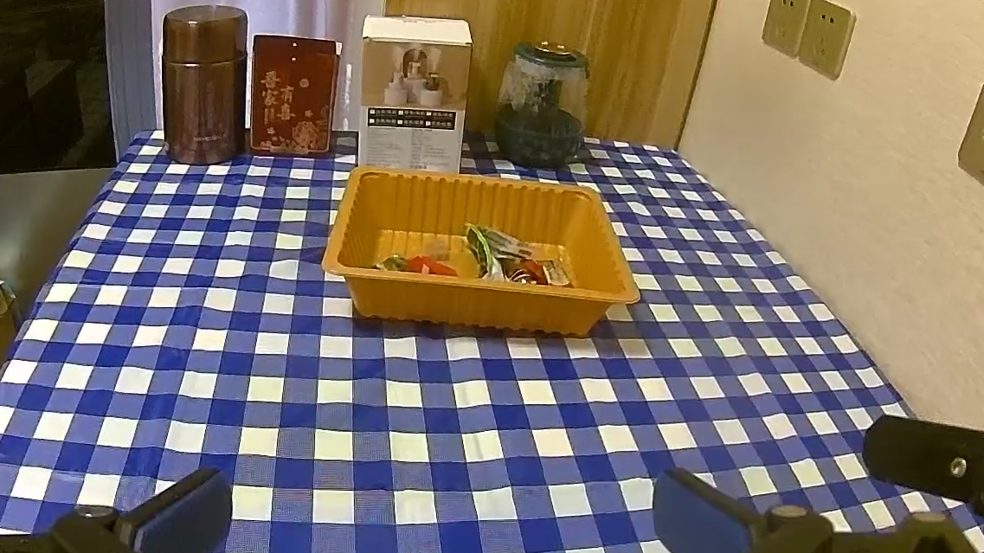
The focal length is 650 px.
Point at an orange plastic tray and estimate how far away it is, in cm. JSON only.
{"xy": [390, 211], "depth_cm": 70.2}
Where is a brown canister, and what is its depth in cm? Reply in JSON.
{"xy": [202, 39], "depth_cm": 69.9}
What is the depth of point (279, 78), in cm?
76.0
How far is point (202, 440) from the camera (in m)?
0.442
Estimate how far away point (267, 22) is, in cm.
155.7
